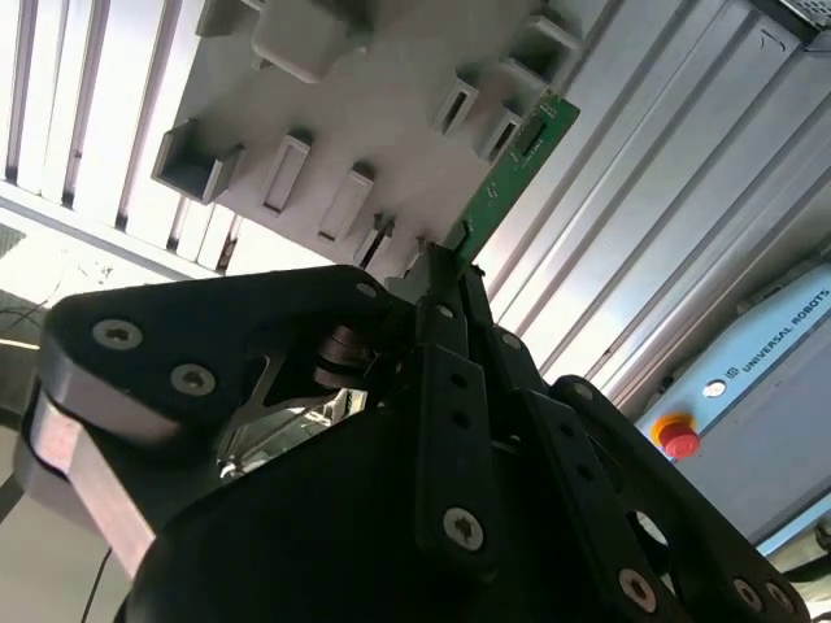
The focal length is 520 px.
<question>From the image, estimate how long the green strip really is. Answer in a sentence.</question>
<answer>I make the green strip about 5.5cm.</answer>
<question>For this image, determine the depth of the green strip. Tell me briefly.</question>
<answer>About 14.9cm.</answer>
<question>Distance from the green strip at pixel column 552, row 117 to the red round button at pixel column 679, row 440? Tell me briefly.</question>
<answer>Just about 34.7cm.</answer>
